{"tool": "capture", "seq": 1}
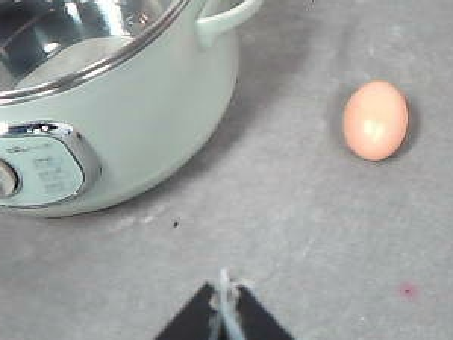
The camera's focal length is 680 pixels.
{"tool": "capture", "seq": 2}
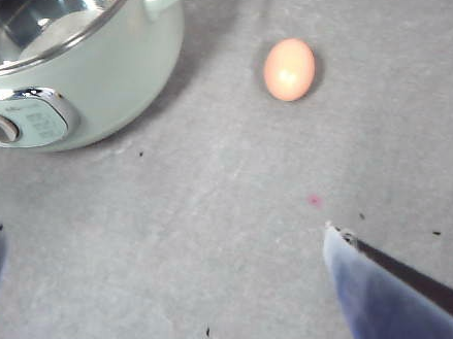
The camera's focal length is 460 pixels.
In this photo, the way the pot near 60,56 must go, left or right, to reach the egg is right.
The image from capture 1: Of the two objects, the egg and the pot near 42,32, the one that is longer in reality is the pot.
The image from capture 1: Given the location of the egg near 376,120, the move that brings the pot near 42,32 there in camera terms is 24.3 cm right, 7.5 cm down and 8.7 cm back.
